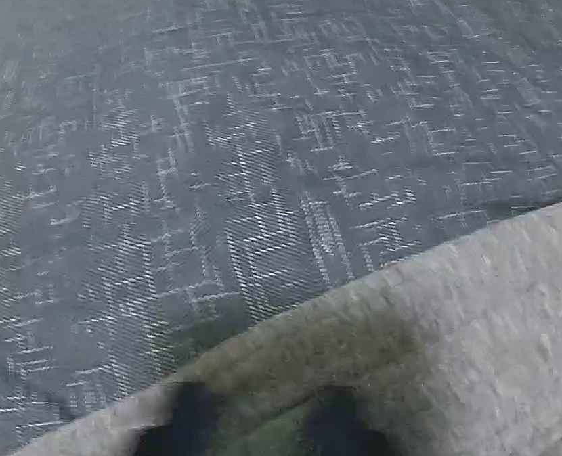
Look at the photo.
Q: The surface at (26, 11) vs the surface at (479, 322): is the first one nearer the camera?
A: No
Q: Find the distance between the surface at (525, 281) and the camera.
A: 0.130 meters
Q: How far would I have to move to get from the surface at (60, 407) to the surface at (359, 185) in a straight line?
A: 0.138 meters
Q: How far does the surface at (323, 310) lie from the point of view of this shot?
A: 0.130 meters
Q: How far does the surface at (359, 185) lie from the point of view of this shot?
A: 0.162 meters
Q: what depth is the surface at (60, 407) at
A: 0.115 meters
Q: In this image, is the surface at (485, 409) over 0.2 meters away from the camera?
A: No
